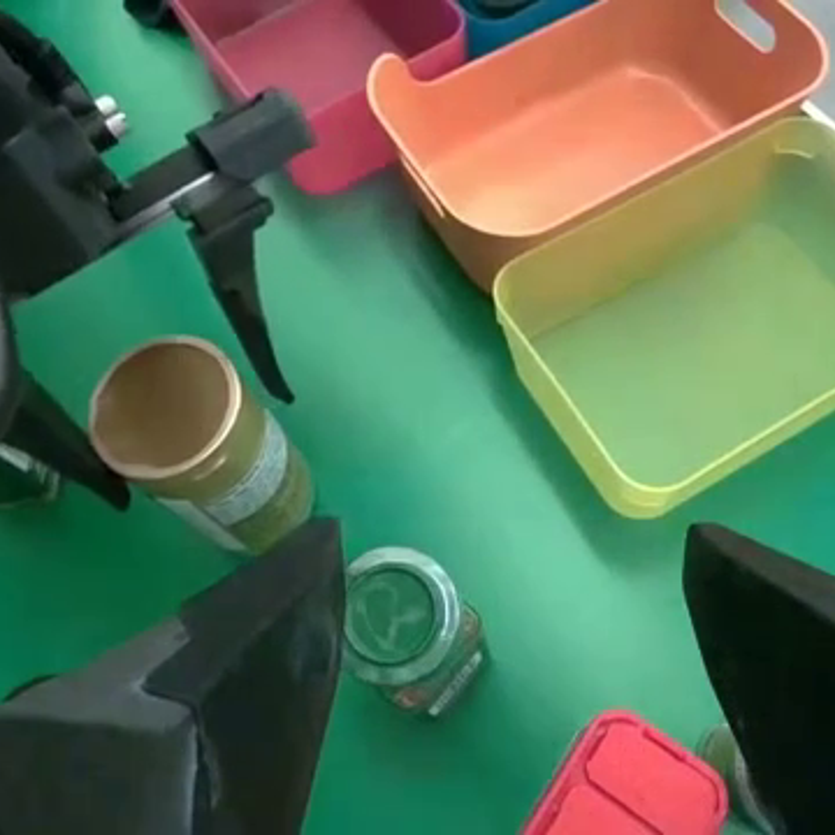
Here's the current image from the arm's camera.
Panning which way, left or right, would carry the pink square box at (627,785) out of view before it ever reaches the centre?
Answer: Left
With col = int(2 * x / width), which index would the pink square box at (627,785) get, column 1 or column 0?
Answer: Column 1
